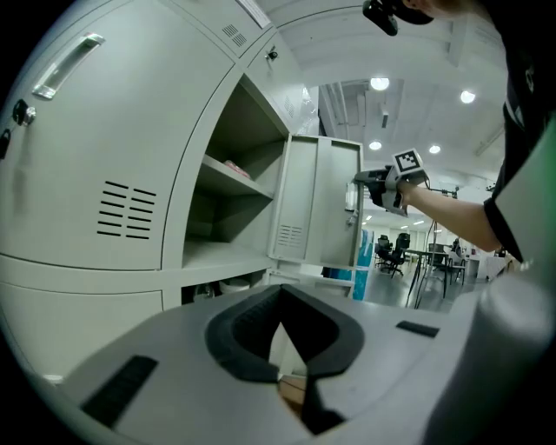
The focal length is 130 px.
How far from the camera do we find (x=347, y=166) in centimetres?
38.0

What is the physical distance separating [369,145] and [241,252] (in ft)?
22.070

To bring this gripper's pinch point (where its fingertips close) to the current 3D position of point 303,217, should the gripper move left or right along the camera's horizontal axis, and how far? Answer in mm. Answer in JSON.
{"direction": "right", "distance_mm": 66}

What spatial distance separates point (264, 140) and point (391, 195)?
18.46 inches

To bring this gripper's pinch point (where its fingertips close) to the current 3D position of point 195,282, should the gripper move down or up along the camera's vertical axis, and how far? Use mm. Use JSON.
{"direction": "down", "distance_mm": 48}

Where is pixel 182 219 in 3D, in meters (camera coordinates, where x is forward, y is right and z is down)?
(0.165, -0.139, -0.004)

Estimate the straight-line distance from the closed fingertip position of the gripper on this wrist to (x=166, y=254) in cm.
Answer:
16.8

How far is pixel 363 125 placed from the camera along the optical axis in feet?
12.085

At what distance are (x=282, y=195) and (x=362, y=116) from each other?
5.409 meters

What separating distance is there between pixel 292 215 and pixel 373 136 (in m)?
6.160

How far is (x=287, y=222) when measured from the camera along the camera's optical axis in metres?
0.395

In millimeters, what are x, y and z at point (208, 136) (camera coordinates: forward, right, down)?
(176, -116, -141)

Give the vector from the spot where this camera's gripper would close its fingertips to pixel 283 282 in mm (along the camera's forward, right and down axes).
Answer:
(262, 6, 127)

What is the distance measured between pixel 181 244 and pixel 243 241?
340 millimetres

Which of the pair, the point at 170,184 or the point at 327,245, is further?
the point at 327,245

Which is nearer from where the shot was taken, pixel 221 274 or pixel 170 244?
pixel 170 244

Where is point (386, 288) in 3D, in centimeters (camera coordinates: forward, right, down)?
(187.2, 198.9, 124.5)

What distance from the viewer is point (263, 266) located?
351mm

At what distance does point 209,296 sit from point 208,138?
368 millimetres

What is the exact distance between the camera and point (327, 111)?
321.4 centimetres

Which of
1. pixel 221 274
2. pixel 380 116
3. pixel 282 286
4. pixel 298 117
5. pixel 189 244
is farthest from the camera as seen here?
pixel 380 116

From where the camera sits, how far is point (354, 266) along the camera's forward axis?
0.349 m

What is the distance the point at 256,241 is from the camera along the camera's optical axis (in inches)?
18.52

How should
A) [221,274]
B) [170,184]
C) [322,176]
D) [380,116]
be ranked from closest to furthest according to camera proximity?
[170,184], [221,274], [322,176], [380,116]

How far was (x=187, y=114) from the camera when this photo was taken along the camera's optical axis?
0.138 m

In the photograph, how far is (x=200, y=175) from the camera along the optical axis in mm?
298

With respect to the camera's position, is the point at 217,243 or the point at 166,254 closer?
the point at 166,254
